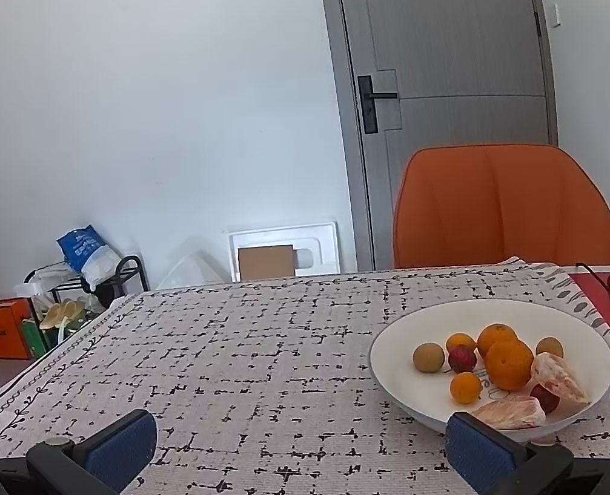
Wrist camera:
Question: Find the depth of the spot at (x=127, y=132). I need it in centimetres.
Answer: 191.4 centimetres

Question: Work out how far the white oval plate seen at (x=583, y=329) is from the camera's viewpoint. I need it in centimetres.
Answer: 34.0 centimetres

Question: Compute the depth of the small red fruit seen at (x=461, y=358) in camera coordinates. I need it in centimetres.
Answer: 35.9 centimetres

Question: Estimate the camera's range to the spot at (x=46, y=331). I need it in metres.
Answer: 2.000 metres

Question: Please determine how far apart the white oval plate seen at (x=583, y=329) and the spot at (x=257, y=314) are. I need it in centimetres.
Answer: 37.7 centimetres

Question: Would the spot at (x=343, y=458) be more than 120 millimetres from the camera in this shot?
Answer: Yes

